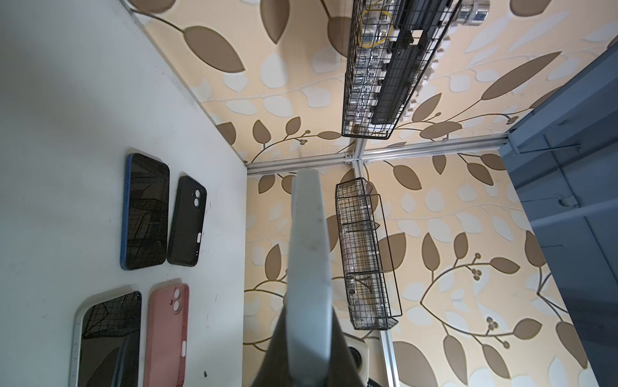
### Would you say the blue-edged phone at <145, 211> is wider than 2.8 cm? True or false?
True.

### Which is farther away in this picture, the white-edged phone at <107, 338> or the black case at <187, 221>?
The black case.

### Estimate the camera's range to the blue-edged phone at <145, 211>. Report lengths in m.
0.307 m.

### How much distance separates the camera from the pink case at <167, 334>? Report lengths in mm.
332 mm.

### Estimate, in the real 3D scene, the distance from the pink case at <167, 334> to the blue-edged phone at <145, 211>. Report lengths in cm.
18.2 cm.

